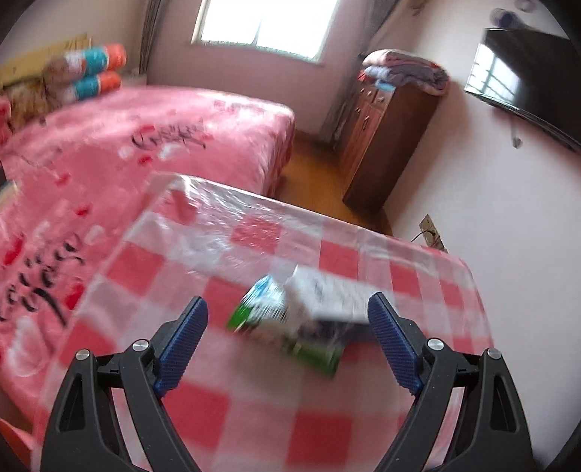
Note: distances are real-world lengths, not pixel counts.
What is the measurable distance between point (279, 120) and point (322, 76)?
1366 millimetres

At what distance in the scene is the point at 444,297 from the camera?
308mm

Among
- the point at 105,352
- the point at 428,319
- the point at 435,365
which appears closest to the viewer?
the point at 435,365

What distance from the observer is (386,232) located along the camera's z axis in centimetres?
145.2

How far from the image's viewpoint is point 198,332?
9.7 centimetres

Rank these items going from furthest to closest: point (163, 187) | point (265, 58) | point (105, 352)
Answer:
point (265, 58), point (163, 187), point (105, 352)

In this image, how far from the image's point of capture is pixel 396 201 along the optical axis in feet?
4.633

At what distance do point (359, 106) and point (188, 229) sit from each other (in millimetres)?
1877

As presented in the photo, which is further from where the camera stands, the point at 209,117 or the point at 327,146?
the point at 327,146

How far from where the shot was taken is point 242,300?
0.729 ft

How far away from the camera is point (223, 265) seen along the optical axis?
0.802 ft

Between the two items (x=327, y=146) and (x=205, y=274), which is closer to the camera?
(x=205, y=274)

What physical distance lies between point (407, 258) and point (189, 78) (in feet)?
8.844

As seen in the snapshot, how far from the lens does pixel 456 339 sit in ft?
0.826

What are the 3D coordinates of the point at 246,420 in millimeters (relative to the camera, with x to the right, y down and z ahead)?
(-36, 152, 142)

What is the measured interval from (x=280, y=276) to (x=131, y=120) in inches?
37.30

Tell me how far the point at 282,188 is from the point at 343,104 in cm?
125.8

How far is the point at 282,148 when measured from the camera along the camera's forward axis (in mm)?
1090

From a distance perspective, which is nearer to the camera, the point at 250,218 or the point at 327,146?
the point at 250,218

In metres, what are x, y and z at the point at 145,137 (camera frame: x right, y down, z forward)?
(-0.483, -0.332, 0.606)

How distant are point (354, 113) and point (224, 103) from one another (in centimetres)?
118.6

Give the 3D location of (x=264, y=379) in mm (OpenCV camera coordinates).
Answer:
(-22, 126, 173)

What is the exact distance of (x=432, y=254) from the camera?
379 mm
